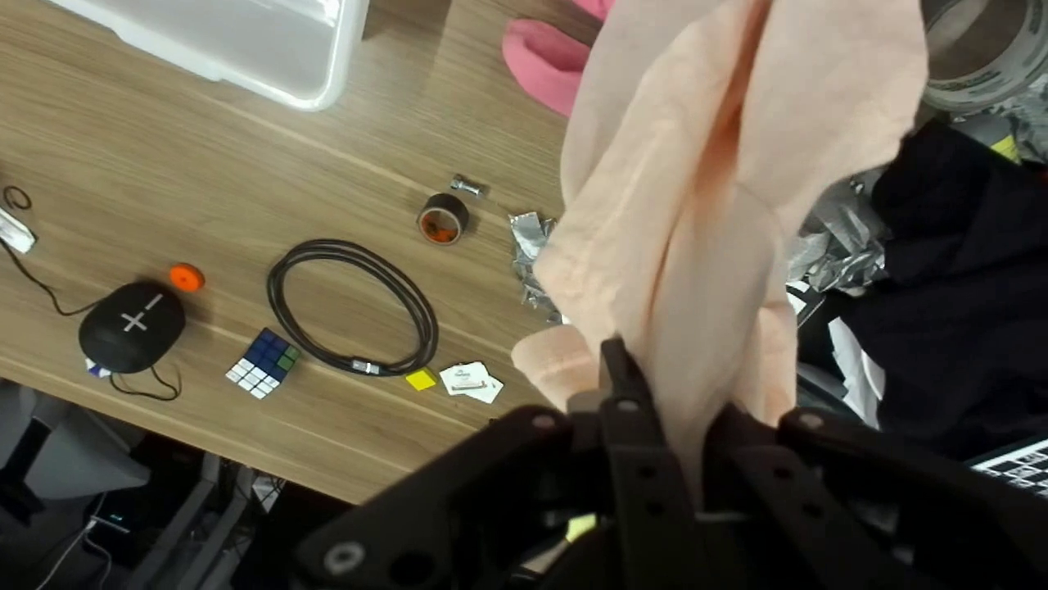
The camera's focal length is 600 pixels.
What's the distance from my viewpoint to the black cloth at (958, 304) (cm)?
47.5
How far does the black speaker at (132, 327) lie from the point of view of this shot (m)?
0.763
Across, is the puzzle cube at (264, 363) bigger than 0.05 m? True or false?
True.
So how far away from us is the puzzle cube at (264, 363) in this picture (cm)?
83.7
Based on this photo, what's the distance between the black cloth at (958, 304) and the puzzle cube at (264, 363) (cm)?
79.7
